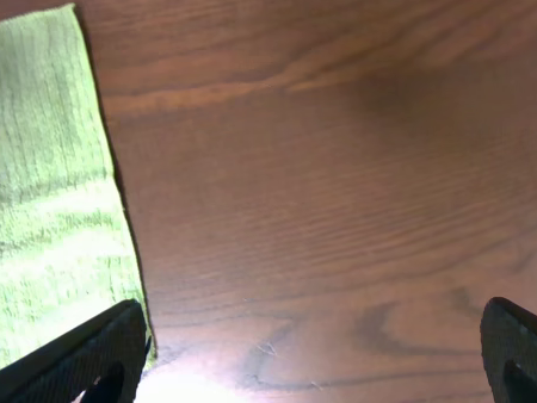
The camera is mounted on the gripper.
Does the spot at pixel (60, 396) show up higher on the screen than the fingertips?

no

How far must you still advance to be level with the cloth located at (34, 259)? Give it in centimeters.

17.0 centimeters

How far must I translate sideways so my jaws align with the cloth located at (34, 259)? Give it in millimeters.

left by 210 millimeters

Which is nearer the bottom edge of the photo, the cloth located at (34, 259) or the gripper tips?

the gripper tips

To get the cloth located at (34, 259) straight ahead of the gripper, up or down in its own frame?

down

